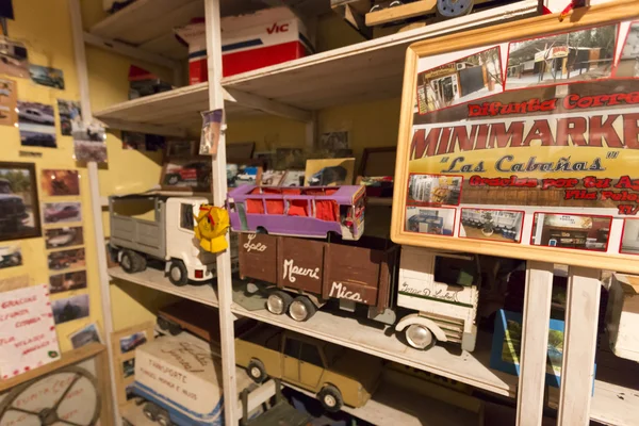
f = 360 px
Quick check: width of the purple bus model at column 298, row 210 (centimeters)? 11.9 centimetres.
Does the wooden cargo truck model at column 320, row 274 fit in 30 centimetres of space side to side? Yes.
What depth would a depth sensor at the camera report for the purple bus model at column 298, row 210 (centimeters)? 87.7 centimetres.
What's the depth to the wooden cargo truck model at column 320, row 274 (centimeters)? 87.9 centimetres.
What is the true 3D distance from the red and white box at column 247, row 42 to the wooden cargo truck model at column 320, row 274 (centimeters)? 63.6 centimetres.
